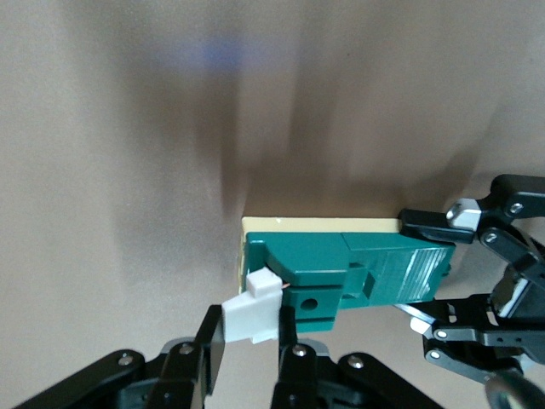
### In this picture, how far from the camera is the white lever at (253, 318)?
About 15 centimeters.

### In this picture, how far from the camera is the spot at (0, 128)?
About 14 centimeters.

### In this picture, how far from the camera is the spot at (423, 248)?
About 18 centimeters.

### In this picture, how far from the camera is the spot at (524, 186)?
About 16 centimeters.

### In this picture, how far from the camera is the spot at (257, 389)?
About 26 centimeters.

### In this picture, how far from the camera is the spot at (272, 143)?
About 16 centimeters.

### What's the depth of the spot at (335, 273) in this frame?
About 15 centimeters.

### Estimate depth: the spot at (239, 125).
About 15 centimeters.

